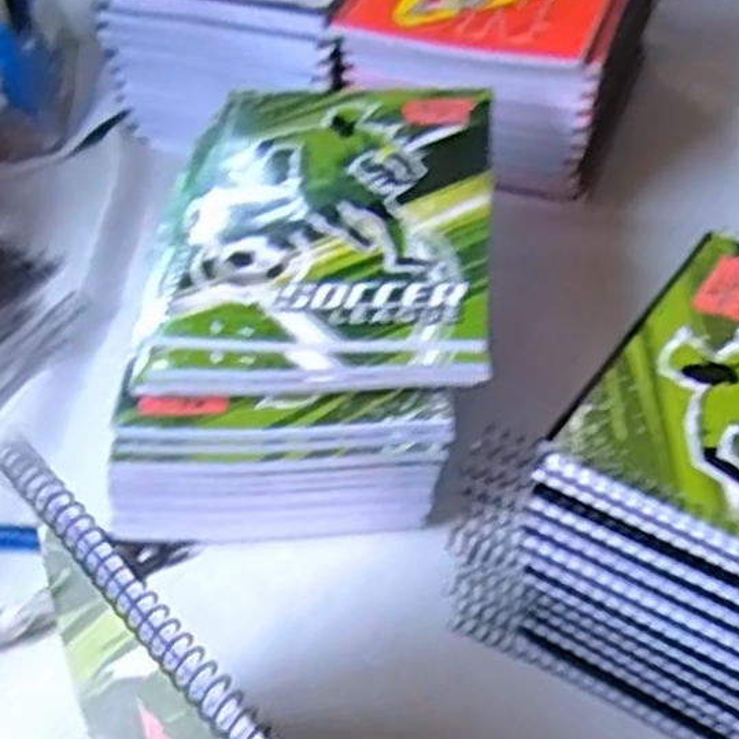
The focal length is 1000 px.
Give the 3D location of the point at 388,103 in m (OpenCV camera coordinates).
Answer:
(0.011, -0.143, 0.552)

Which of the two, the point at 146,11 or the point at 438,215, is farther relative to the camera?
the point at 146,11

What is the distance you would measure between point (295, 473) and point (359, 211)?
0.13 metres

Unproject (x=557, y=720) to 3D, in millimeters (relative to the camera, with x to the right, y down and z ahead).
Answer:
(78, 147, 403)

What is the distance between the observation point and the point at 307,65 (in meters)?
0.62

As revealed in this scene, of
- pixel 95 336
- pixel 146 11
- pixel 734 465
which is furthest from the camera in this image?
pixel 146 11

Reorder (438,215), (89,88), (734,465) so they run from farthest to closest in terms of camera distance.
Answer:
(89,88) → (438,215) → (734,465)

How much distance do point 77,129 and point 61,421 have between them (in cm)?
28.1

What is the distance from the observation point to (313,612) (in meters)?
0.45

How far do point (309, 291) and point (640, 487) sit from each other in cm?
18.3

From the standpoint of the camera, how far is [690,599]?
34.5cm

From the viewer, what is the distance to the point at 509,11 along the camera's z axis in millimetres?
594

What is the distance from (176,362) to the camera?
450 millimetres

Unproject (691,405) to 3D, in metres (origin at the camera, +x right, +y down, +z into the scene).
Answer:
(0.120, 0.013, 0.364)

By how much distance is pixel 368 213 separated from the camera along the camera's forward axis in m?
0.49

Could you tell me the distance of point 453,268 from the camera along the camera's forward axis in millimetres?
456

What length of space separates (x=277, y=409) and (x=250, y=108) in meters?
0.20

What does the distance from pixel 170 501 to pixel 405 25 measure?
0.31 m

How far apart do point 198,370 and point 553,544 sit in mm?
173

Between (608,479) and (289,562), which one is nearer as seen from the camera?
(608,479)

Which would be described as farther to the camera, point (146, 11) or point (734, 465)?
point (146, 11)

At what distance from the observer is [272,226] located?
0.49m

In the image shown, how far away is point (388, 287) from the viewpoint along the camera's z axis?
45.1cm
